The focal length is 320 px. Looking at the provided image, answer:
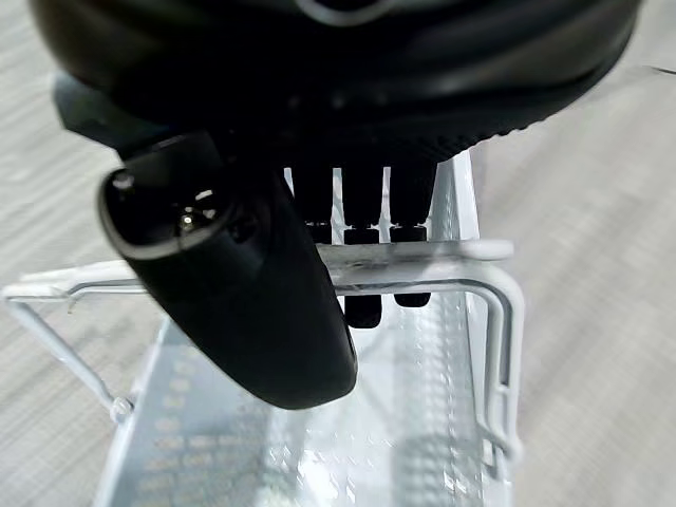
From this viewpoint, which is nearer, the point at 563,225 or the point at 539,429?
the point at 539,429

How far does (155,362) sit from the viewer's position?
24.1 cm

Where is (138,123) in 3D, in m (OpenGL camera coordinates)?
(-0.035, 0.024, -0.055)

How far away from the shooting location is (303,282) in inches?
2.76

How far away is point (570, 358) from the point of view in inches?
22.98

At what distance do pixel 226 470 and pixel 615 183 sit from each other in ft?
3.16

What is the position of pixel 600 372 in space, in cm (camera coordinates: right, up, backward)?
(46.9, -19.6, -56.7)

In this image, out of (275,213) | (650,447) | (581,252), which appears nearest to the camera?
(275,213)

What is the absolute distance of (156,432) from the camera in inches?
8.79

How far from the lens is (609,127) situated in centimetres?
83.4

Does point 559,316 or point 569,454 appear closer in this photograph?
point 569,454

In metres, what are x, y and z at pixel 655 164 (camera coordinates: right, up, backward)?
(0.767, 0.238, -0.762)

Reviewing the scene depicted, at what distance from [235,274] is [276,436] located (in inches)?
12.90

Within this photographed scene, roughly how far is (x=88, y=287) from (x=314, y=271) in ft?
0.47

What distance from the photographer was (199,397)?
0.852 ft

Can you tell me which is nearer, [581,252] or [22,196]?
[581,252]

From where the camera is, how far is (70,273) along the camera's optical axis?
15.6cm

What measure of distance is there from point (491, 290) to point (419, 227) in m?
0.04

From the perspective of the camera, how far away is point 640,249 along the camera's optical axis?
2.195 ft

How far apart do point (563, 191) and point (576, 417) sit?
502 millimetres

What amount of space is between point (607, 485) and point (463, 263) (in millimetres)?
648

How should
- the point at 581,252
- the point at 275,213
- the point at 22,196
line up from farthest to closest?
the point at 22,196, the point at 581,252, the point at 275,213

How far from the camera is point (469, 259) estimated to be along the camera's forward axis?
9.5 cm
